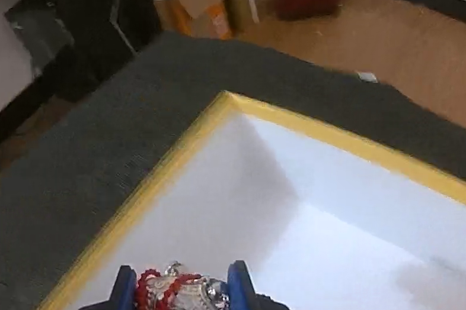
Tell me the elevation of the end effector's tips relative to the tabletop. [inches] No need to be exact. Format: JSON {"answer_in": 6}
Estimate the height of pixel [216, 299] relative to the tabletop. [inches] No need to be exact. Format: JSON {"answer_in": 7}
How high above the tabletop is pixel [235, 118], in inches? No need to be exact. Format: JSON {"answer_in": 4}
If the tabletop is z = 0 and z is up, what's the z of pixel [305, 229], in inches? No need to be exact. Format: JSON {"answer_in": 0}
